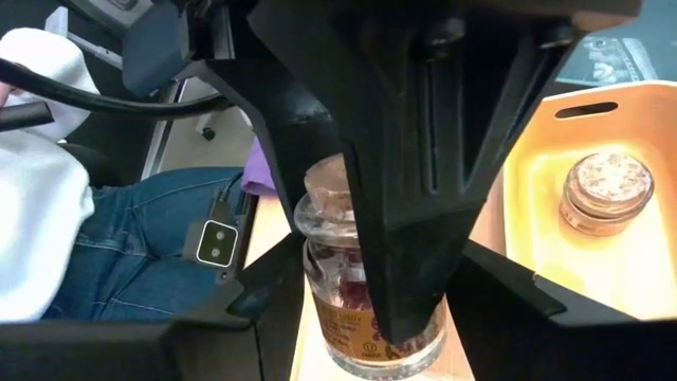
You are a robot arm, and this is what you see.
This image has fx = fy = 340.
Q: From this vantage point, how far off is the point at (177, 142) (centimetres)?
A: 203.8
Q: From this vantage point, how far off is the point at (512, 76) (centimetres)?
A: 6.1
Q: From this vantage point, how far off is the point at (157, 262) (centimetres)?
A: 69.0
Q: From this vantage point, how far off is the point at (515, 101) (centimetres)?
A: 6.5
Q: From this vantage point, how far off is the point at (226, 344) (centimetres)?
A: 4.9
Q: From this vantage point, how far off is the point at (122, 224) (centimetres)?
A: 72.1
